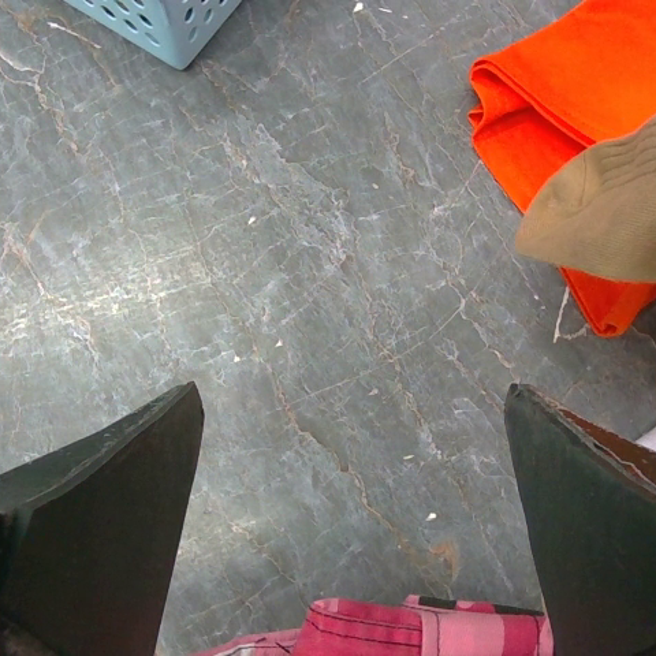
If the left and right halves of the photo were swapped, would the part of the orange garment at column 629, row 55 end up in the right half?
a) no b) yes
a)
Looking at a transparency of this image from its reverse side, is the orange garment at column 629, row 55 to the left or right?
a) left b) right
a)
